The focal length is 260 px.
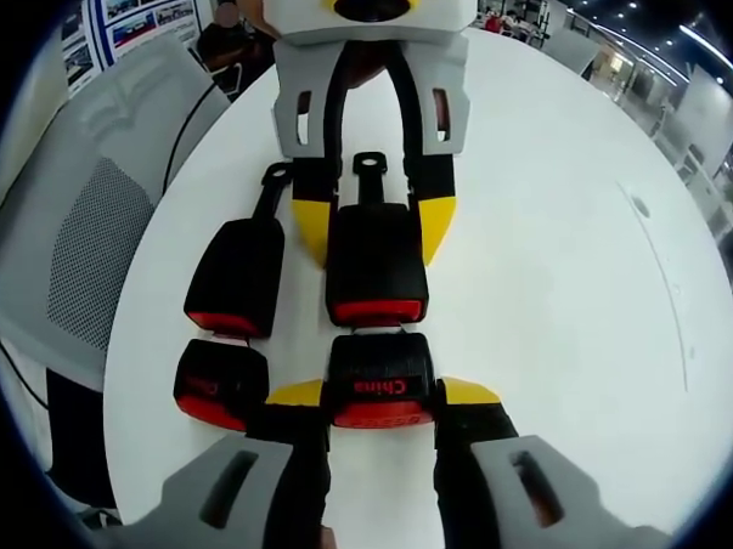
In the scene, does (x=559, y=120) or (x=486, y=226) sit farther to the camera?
(x=559, y=120)

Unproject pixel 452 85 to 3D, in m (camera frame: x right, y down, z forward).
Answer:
(0.042, -0.092, 0.095)

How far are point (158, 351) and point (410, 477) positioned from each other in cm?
18.8

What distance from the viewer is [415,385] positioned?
4.21 inches

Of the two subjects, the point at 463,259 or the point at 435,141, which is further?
the point at 463,259

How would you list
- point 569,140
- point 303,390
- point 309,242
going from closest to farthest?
point 303,390 < point 309,242 < point 569,140

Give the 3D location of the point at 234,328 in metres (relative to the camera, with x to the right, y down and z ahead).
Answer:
(-0.075, 0.030, 0.129)

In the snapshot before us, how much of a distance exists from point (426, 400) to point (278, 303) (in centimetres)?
10.6

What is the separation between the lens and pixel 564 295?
0.515 ft

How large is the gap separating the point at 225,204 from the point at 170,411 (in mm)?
178

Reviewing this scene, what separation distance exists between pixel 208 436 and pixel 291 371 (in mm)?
74

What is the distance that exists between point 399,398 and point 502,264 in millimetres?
125

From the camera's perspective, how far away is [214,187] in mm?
216

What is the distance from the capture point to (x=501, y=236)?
0.179m

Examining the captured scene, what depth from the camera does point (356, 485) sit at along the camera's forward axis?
0.343ft

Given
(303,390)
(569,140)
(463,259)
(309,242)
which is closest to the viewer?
(303,390)

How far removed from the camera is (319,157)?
0.380 feet

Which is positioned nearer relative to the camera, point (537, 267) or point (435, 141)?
point (435, 141)

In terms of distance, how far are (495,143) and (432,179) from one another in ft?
0.549

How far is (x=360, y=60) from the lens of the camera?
0.328 ft

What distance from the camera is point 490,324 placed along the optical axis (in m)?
0.149

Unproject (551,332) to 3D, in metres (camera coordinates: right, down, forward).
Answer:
(0.130, 0.041, 0.144)

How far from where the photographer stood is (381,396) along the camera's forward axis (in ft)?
0.341
